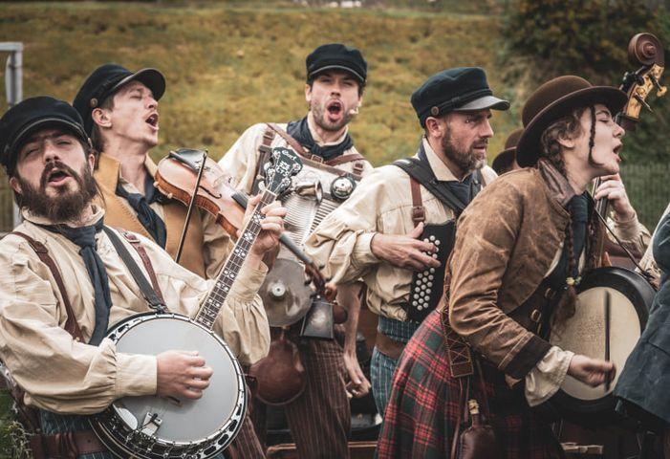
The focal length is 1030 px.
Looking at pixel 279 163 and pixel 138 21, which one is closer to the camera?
pixel 279 163

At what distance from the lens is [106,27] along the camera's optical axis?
1998 cm

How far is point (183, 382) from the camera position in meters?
3.65

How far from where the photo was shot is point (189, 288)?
418 centimetres

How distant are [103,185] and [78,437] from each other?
5.65ft

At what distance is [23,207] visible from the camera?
12.6 ft

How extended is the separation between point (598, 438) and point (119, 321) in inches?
126

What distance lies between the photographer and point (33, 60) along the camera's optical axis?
18.5 m

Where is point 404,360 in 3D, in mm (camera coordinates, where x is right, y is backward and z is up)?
(293, -4316, -551)

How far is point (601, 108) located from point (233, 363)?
70.0 inches

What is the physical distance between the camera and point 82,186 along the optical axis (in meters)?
3.90

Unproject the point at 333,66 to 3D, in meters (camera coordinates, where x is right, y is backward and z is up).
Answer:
(-0.01, -6.48, 1.03)

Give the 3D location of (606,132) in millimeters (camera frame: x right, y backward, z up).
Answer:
(1082, -4102, 387)

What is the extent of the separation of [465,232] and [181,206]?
176cm

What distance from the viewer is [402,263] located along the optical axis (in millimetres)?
4719

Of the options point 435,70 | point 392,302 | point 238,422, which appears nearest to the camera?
point 238,422

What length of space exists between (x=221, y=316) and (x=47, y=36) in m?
16.5

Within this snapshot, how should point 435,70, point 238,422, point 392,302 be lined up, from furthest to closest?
point 435,70
point 392,302
point 238,422

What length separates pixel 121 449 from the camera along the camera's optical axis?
11.6ft

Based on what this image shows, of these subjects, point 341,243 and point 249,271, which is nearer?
point 249,271

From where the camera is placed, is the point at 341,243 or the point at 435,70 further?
the point at 435,70

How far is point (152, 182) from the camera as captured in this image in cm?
528

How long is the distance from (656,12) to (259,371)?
1418 cm
